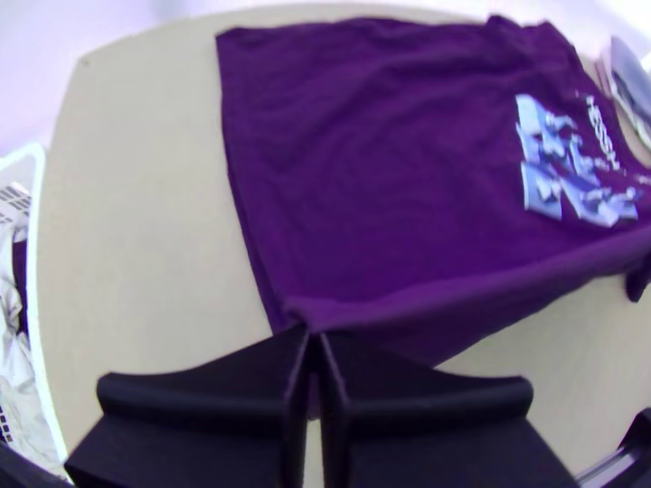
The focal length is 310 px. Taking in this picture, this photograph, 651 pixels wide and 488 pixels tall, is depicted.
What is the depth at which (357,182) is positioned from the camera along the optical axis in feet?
0.824

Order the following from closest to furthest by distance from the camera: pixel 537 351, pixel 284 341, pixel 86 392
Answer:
1. pixel 284 341
2. pixel 86 392
3. pixel 537 351

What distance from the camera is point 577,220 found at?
0.863 ft

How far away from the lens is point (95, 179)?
0.786 ft

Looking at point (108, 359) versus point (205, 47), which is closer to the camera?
point (108, 359)

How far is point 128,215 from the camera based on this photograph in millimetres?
235

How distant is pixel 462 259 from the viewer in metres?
0.250

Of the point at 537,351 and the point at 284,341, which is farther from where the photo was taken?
the point at 537,351

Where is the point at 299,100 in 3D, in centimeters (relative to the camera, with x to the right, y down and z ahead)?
(-2.3, -13.1, 26.4)

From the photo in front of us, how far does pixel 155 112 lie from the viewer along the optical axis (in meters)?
0.262

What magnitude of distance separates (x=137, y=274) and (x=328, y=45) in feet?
0.962

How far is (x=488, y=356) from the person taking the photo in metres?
0.237

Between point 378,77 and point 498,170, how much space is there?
151 millimetres

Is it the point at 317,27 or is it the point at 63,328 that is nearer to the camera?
the point at 63,328

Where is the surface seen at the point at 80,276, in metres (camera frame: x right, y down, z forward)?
(-0.221, 0.029, 0.218)

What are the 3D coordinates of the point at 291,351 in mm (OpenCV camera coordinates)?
(-8, 26, 73)

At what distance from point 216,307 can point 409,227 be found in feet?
0.548

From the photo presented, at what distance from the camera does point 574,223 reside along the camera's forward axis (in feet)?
0.865

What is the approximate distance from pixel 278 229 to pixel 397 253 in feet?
0.314

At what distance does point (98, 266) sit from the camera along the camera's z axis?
222 mm

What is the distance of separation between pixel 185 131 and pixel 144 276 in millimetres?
138

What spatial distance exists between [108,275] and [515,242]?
1.217ft

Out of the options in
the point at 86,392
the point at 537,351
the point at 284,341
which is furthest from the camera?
the point at 537,351
